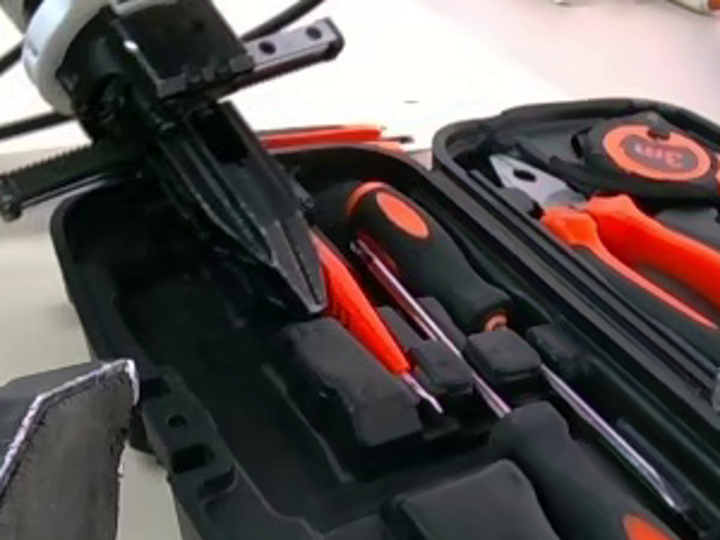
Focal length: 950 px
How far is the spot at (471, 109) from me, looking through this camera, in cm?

The depth is 50.2 centimetres.

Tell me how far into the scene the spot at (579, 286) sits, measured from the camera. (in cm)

Maybe 30.6 centimetres.

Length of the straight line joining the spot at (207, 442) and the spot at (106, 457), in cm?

Looks like 14.0 centimetres.

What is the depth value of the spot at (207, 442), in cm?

I'd say 22.9 centimetres.

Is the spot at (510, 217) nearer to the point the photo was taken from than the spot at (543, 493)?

no

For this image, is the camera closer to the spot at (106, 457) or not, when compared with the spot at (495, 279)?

yes

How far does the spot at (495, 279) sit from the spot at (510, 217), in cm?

Roughly 2.9 centimetres in a straight line.

